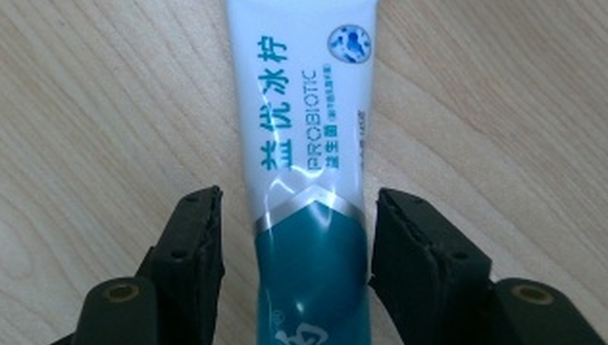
the spot at (254,83) depth (from camera) (cm) = 11.2
dist the spot at (208,8) to the wooden table at (0,108) (cm) = 7.3
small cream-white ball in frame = no
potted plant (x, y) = not in this picture
the spot at (249,135) ↔ the spot at (135,60) distance (cm) = 4.9
